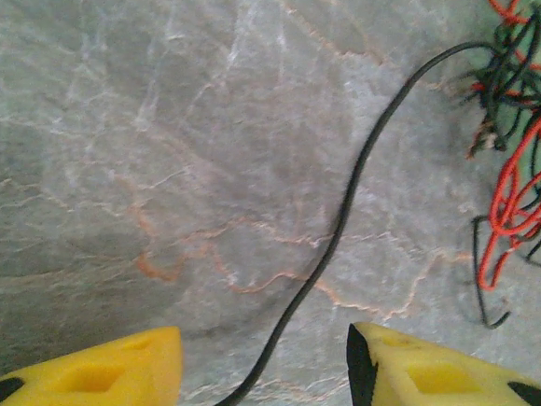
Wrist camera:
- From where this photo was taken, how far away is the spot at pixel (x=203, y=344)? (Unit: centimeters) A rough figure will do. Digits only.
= 12
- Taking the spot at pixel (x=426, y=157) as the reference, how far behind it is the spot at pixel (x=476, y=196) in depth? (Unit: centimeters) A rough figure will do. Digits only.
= 4
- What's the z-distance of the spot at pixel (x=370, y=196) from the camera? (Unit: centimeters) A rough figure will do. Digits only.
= 17
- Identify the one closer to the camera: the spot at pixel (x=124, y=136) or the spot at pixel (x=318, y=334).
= spot at pixel (x=124, y=136)
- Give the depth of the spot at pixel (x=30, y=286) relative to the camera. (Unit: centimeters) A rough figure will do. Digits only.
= 9
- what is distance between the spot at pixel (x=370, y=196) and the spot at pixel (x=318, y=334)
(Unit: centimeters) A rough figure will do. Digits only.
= 6
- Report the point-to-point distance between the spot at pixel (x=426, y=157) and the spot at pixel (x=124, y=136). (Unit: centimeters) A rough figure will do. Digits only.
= 16
